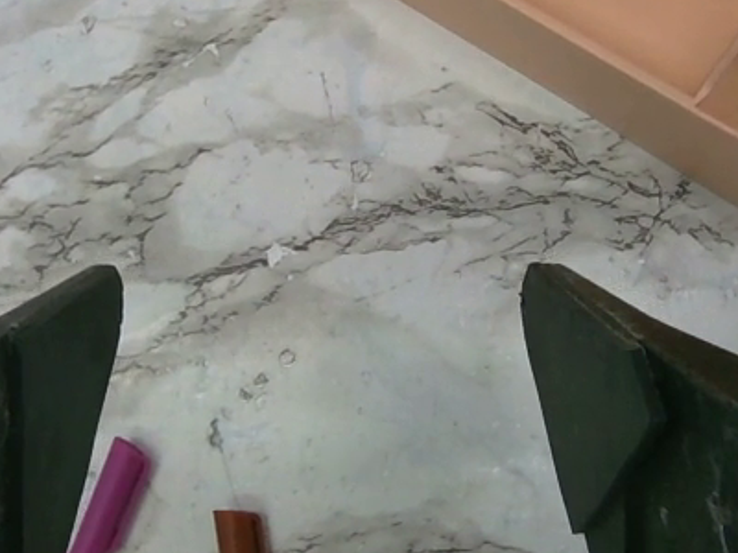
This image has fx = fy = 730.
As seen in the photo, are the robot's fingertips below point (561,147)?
yes
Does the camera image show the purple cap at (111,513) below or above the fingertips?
below
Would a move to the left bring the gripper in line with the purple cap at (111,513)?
yes
